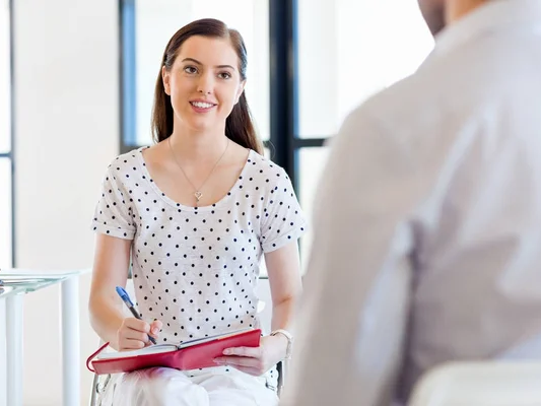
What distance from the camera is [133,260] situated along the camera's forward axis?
1810 mm

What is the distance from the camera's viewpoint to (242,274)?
1.77 metres

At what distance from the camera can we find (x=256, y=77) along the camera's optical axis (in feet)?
11.0

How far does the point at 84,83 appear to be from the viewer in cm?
348

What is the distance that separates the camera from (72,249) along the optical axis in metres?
3.50

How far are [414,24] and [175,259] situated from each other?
195 cm

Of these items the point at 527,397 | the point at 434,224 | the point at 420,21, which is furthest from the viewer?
the point at 420,21

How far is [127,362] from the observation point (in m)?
1.40

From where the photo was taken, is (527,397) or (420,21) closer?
(527,397)

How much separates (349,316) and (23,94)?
10.8 ft

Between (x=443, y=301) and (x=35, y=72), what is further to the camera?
(x=35, y=72)

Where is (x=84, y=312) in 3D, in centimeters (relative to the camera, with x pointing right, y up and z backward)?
(-93, -55, -347)

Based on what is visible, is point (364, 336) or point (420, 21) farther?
point (420, 21)

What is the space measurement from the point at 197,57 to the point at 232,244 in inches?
20.1

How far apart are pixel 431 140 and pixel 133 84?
3046 millimetres

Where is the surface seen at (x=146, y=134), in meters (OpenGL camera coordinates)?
(-0.63, 0.35, -3.50)

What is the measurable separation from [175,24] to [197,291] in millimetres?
2058

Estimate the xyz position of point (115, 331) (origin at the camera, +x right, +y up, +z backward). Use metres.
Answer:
(-0.38, -0.31, -1.68)

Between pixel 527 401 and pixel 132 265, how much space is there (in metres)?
1.44

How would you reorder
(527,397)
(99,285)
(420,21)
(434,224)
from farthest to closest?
(420,21)
(99,285)
(434,224)
(527,397)

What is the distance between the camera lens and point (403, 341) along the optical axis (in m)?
0.67

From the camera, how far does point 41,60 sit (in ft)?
11.6

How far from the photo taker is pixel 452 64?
0.65 m
